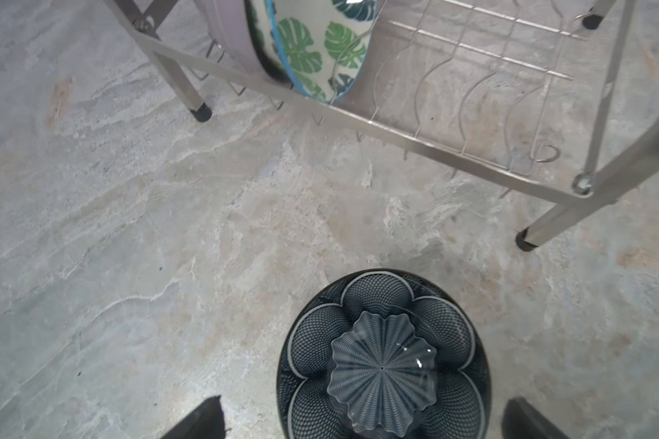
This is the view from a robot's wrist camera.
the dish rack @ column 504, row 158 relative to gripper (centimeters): right 12.6, up 3.9, forward 19.5
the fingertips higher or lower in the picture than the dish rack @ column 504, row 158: lower
